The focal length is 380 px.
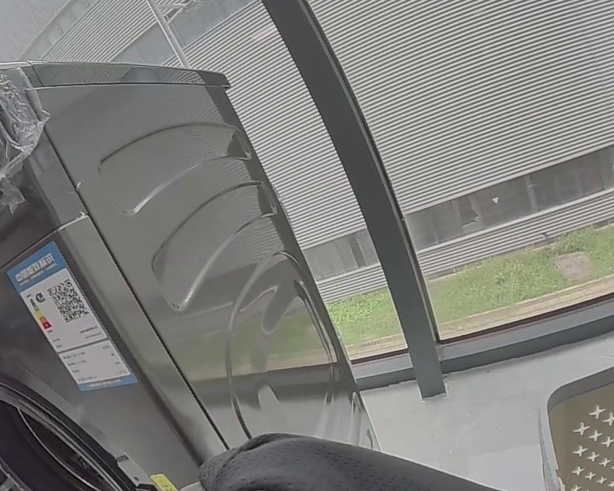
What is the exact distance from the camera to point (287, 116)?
2.968 ft

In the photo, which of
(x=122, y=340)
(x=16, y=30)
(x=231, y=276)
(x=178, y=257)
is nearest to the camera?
(x=122, y=340)

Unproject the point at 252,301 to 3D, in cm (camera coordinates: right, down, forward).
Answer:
(-5.5, 5.8, 38.6)

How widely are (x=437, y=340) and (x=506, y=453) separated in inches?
15.86

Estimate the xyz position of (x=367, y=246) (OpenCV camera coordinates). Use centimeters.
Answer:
(15.7, 0.3, 98.7)

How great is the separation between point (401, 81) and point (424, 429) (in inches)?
31.78

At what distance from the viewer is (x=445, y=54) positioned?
823 mm

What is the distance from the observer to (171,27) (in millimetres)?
863

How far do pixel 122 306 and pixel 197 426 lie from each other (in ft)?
0.35

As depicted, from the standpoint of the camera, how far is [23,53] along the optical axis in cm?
94.1

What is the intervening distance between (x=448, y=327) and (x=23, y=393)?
103.0 centimetres

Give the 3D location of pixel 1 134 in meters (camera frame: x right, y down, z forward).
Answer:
(-0.178, -0.074, 0.175)

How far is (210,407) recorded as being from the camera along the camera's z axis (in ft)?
0.88

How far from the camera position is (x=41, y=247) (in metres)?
0.20

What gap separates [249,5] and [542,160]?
770mm

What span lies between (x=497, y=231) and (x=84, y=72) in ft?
3.13

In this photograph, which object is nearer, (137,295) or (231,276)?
(137,295)

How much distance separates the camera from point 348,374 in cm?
61.1

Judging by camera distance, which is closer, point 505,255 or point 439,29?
point 439,29

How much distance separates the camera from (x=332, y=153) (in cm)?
91.1

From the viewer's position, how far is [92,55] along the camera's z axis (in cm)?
91.7

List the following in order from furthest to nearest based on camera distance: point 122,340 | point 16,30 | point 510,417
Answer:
1. point 16,30
2. point 510,417
3. point 122,340

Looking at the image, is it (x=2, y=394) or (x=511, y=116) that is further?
(x=511, y=116)
